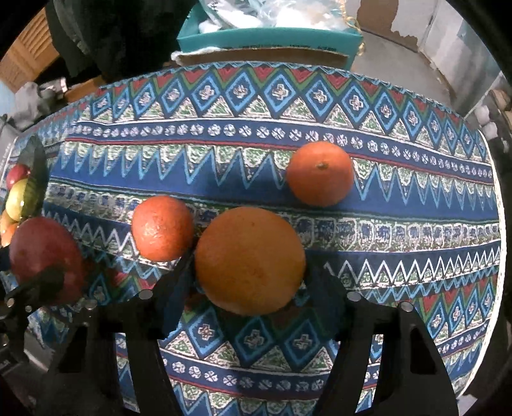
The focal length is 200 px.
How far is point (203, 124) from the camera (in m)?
0.167
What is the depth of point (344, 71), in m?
0.152
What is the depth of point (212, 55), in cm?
29.2
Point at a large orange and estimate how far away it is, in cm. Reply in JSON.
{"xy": [249, 253], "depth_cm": 9.2}
